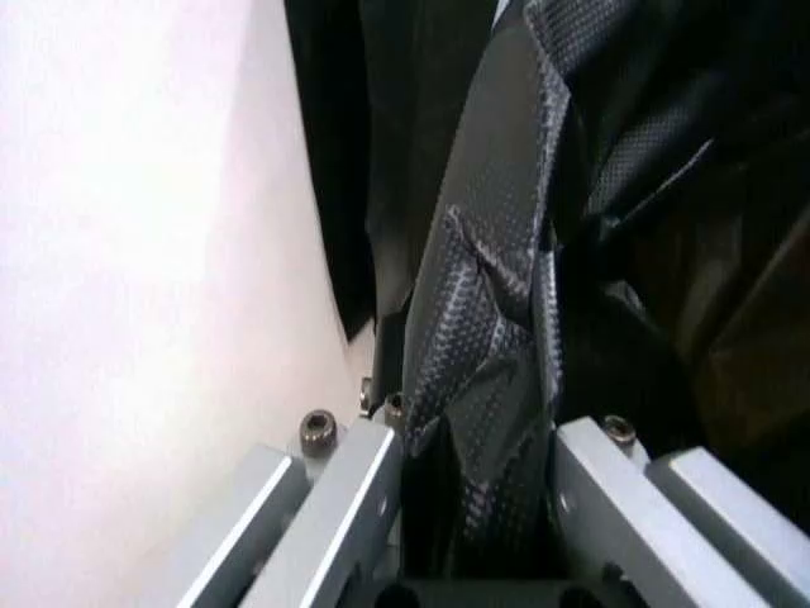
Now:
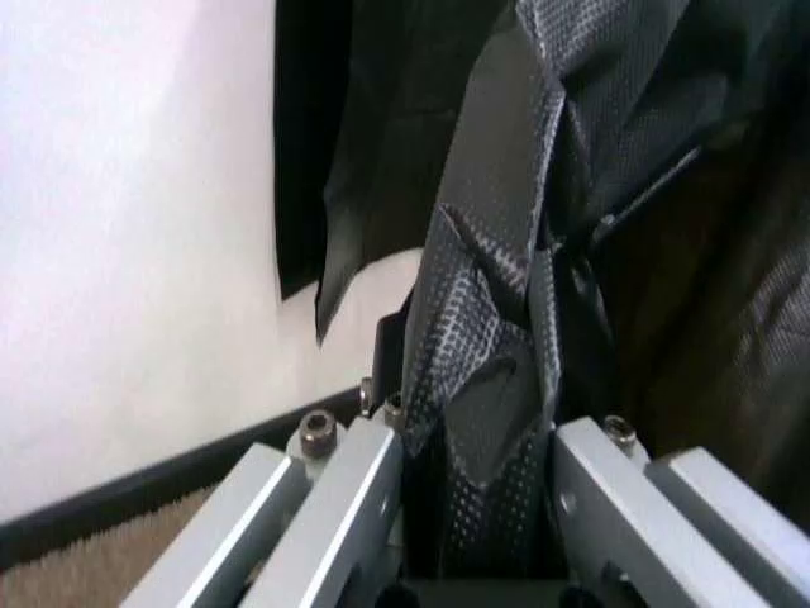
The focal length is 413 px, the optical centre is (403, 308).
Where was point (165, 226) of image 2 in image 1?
[234, 311]
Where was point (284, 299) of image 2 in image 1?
[349, 338]
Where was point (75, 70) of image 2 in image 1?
[144, 205]
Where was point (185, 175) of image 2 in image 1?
[243, 260]
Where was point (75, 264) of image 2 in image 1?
[168, 371]
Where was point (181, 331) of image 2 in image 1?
[263, 401]
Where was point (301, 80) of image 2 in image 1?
[327, 137]
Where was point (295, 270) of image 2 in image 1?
[354, 306]
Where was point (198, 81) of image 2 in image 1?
[241, 174]
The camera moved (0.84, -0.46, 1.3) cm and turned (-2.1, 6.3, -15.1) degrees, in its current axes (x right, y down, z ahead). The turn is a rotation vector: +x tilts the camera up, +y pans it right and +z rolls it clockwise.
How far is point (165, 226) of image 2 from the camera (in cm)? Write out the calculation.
In image 1: (234, 311)
Lens distortion: small, but non-square pixels can throw off triangulation
Estimated depth ≈ 27.6 cm
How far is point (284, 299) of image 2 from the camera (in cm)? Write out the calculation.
In image 1: (349, 338)
Lens distortion: small
Corrected for the turn = (349, 338) rotated by (2.1, -6.3, 15.1) degrees = (298, 302)
Disparity in x = 298 − 284 = 14 px
Pixels from centre = 298 − 403 = -105 px
Depth = (focal length × move right − pixels from centre × move ahead) / disparity = (413 × 0.84 − (-105) × 1.3) / 14 = (346.92 − (-136.5)) / 14 = 483.42 / 14 = 34.5 cm
